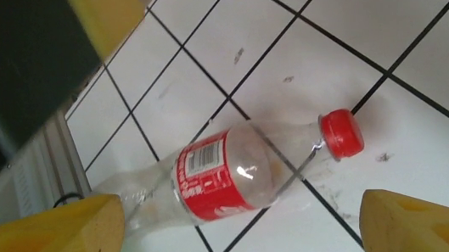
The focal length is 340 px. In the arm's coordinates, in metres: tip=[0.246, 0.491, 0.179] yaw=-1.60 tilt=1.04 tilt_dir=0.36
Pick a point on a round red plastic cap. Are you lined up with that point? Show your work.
Round red plastic cap: pixel (341, 133)
Going straight down, the gripper lands at: (378, 232)
Offset right in the image ≈ -0.001 m
Offset up in the image ≈ 0.054 m
Image right, in the arm's axes = (cos(yaw), sin(yaw)) = (cos(-1.60), sin(-1.60)) = (-0.029, -1.000)
Image up, in the arm's axes = (-sin(yaw), cos(yaw)) = (1.000, -0.029)
Move = offset right * image right + offset up * image up = -0.001 * (-0.029, -1.000) + 0.054 * (1.000, -0.029) = (0.054, -0.001) m
New position = tip + move = (0.246, 0.491) + (0.054, -0.001) = (0.300, 0.490) m
Distance to move = sqrt(0.054^2 + (-0.001)^2) = 0.054 m
Lined up (within 0.02 m)? 0.054 >= 0.02, so no
